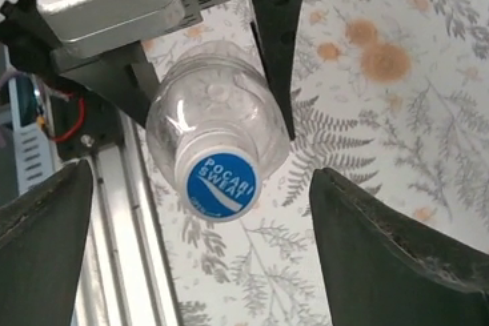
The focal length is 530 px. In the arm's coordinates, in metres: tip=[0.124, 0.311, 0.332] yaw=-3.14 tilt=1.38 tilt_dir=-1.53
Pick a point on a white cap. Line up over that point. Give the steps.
White cap: at (217, 172)
Where the gripper would land: (225, 216)
Error right in the picture ≈ -0.001 m
Error up in the picture ≈ 0.013 m
Picture right, in the arm's axes = (cos(yaw), sin(yaw)) = (cos(-3.14), sin(-3.14)) = (-1.000, -0.002)
Picture up, in the arm's axes = (-sin(yaw), cos(yaw)) = (0.002, -1.000)
Move = error right × picture right + error up × picture up = -0.001 × (-1.000, -0.002) + 0.013 × (0.002, -1.000) = (0.001, -0.013) m
Target = tip + move = (0.124, 0.311) + (0.001, -0.013) = (0.125, 0.298) m
Length of the move = √(0.001² + (-0.013)²) = 0.013 m
Lined up already (within 0.02 m)? 0.013 < 0.02, so yes
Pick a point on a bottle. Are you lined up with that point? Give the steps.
Bottle: at (217, 132)
Where the gripper would land: (225, 216)
Error right in the picture ≈ -0.001 m
Error up in the picture ≈ 0.029 m
Picture right, in the arm's axes = (cos(yaw), sin(yaw)) = (cos(-3.14), sin(-3.14)) = (-1.000, -0.002)
Picture up, in the arm's axes = (-sin(yaw), cos(yaw)) = (0.002, -1.000)
Move = error right × picture right + error up × picture up = -0.001 × (-1.000, -0.002) + 0.029 × (0.002, -1.000) = (0.001, -0.029) m
Target = tip + move = (0.124, 0.311) + (0.001, -0.029) = (0.125, 0.282) m
Length of the move = √(0.001² + (-0.029)²) = 0.029 m
Lined up (within 0.02 m)? 0.029 ≥ 0.02, so no
